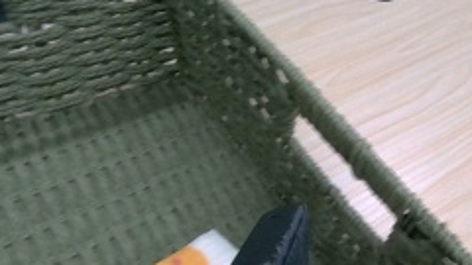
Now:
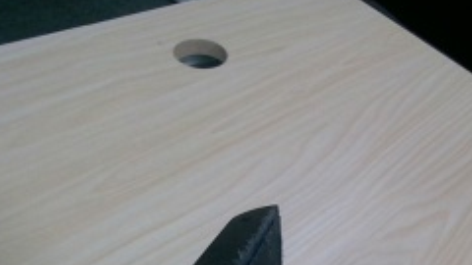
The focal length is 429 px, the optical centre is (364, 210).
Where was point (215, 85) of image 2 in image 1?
[394, 15]
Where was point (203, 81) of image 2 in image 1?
[384, 11]
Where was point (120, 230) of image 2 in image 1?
[352, 115]
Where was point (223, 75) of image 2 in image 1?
[398, 7]
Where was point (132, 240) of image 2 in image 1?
[362, 122]
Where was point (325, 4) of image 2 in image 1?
out of view
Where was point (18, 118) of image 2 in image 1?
[262, 28]
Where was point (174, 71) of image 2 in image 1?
[360, 1]
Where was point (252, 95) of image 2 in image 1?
[424, 25]
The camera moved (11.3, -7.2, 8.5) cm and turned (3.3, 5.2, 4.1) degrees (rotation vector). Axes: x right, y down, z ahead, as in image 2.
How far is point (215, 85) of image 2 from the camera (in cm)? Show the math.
In image 1: (394, 15)
Lens distortion: small
Corrected for the turn = (394, 15) rotated by (-3.3, -5.2, -4.1) degrees = (342, 44)
Disparity in x = 342 - 215 = 127 px
Pixels from centre = 342 - 364 = -22 px
Depth = (focal length × move right - pixels from centre × move ahead) / disparity = (429 × 11.3 - (-22) × 8.5) / 127 = (4847.7 - (-187)) / 127 = 5034.7 / 127 = 39.6 cm
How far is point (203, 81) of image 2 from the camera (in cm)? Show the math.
In image 1: (384, 11)
Lens distortion: small
Corrected for the turn = (384, 11) rotated by (-3.3, -5.2, -4.1) degrees = (332, 41)
Disparity in x = 332 - 203 = 129 px
Pixels from centre = 332 - 364 = -32 px
Depth = (focal length × move right - pixels from centre × move ahead) / disparity = (429 × 11.3 - (-32) × 8.5) / 129 = (4847.7 - (-272)) / 129 = 5119.7 / 129 = 39.7 cm
